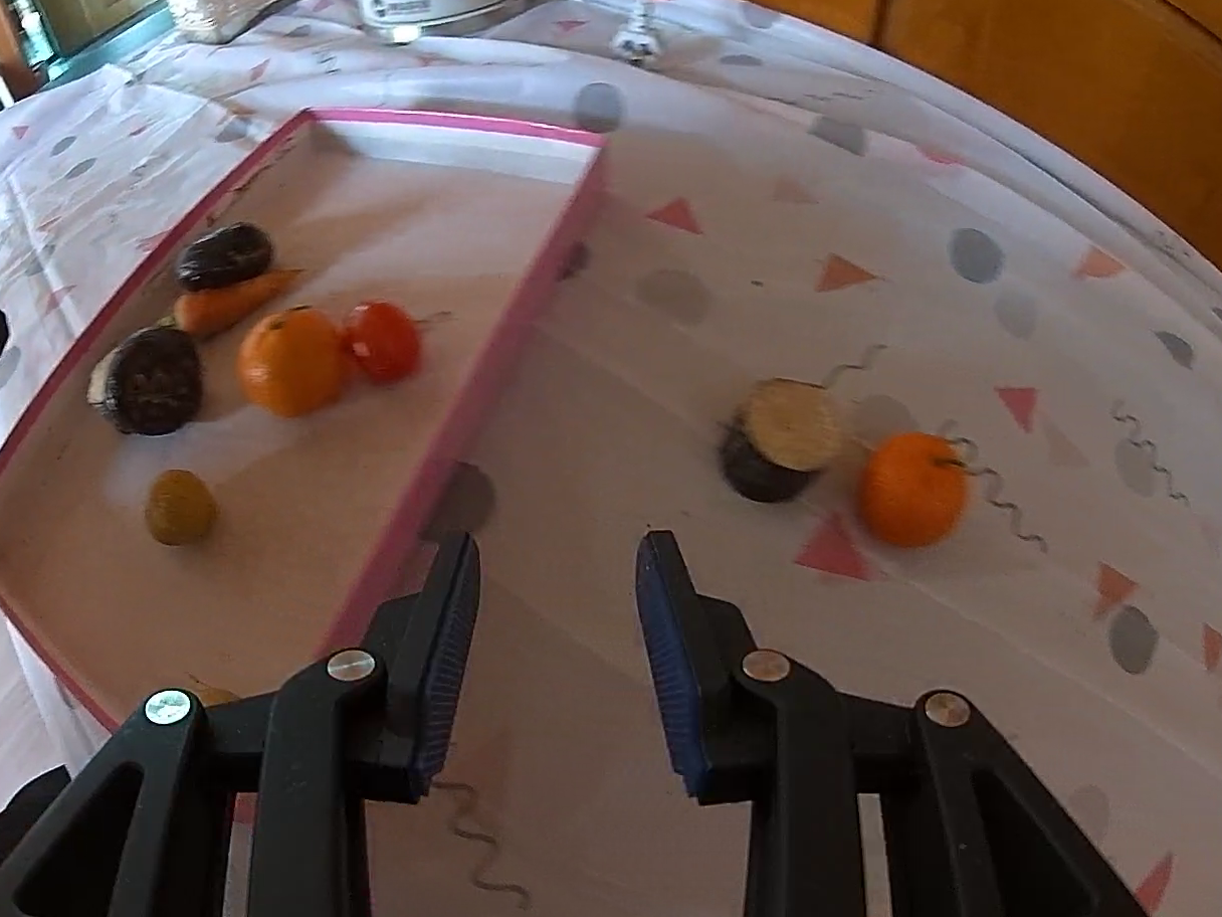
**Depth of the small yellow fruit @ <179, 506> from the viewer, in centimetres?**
Roughly 17.8 cm from the viewpoint.

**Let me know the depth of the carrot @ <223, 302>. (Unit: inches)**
Estimated at 9.5 in.

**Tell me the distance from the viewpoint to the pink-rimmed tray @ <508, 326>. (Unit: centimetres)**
The pink-rimmed tray @ <508, 326> sits about 21.4 cm away.

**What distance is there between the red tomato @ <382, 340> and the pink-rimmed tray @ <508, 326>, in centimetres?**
4.5 cm

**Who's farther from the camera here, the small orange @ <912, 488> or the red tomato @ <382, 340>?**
The red tomato is further.

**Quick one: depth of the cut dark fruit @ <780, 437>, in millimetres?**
The camera is 187 mm from the cut dark fruit @ <780, 437>.

